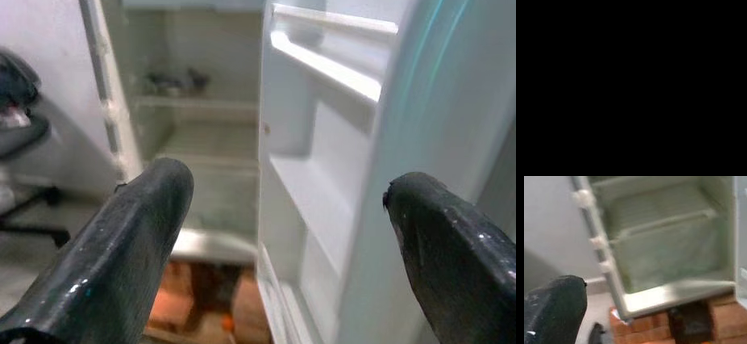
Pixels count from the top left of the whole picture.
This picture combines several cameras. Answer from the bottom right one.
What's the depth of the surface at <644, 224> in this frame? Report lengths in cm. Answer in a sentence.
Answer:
Seen from the camera, the surface at <644, 224> lies at a depth of 87.2 cm.
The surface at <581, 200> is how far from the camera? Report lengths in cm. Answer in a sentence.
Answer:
From where the picture was taken, the surface at <581, 200> is about 69.1 cm away.
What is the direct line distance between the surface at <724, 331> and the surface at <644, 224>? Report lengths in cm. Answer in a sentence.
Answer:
The real-world distance between the surface at <724, 331> and the surface at <644, 224> is approximately 42.1 cm.
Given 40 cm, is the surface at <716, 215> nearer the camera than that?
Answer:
no
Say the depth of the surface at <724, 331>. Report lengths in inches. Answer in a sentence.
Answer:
Looking through the camera, the surface at <724, 331> is about 33.6 in away.
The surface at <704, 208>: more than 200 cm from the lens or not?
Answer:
no
